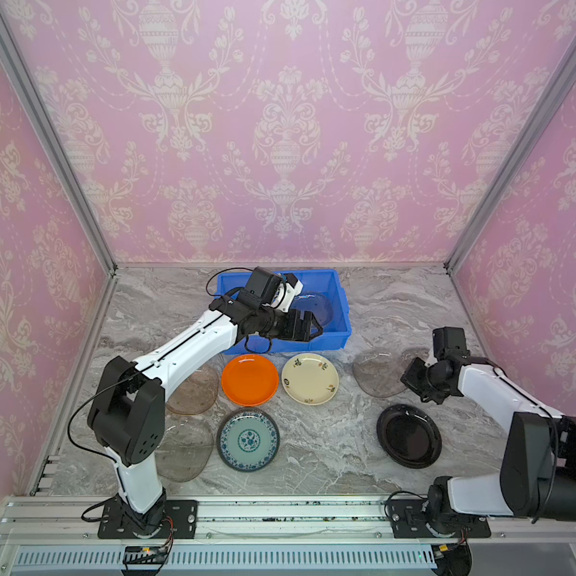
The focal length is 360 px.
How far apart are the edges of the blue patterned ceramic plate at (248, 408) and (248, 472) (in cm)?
14.7
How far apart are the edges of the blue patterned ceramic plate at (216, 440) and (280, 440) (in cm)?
15.2
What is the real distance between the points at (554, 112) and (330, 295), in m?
0.699
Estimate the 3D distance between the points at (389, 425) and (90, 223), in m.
1.027
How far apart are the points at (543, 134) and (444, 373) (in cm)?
67.9
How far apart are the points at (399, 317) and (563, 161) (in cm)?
53.8
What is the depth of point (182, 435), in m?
0.872
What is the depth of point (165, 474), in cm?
81.3
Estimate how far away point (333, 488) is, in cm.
79.7
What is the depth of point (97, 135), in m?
0.925
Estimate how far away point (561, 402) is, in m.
0.823
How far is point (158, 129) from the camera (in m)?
0.914
